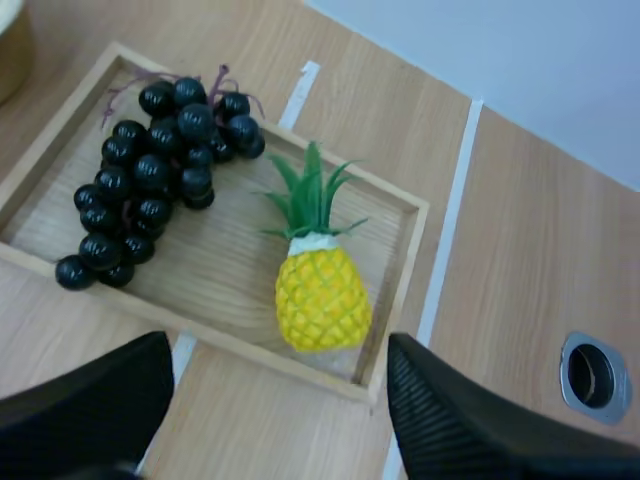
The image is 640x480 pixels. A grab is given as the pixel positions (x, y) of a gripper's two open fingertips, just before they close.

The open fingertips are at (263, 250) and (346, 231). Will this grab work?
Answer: Yes

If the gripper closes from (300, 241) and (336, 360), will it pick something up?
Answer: No

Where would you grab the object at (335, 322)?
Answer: [[251, 258], [358, 252]]

